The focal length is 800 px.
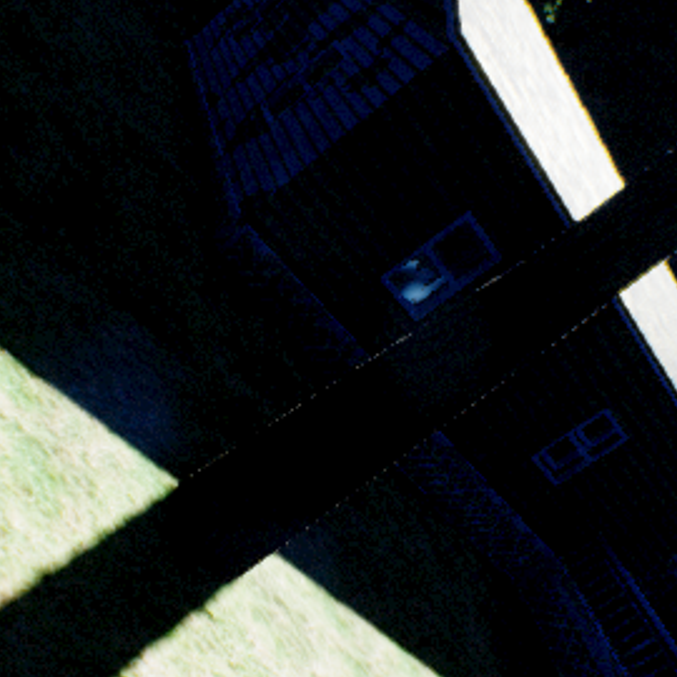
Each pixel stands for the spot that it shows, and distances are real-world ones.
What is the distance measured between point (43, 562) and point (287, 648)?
2647 mm

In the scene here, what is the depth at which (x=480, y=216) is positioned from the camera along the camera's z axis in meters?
11.8

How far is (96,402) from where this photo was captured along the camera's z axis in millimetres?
6510

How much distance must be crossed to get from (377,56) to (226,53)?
19.5 feet

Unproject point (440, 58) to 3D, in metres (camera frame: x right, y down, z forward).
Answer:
(1.24, -3.49, 10.40)

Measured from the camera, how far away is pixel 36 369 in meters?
6.03

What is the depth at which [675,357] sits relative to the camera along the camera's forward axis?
1421cm

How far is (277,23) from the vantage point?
51.4 ft

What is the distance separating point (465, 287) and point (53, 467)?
812 centimetres

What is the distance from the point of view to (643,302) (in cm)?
1332

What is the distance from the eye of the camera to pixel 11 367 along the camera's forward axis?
576cm

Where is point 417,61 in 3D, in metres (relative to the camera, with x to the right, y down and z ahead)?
(0.99, -3.57, 10.69)

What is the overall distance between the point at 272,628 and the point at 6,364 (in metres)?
3.04

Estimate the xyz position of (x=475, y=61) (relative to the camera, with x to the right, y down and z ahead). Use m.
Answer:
(1.48, -3.05, 9.18)

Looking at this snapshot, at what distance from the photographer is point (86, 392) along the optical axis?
6.47 metres

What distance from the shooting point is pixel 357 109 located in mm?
10898
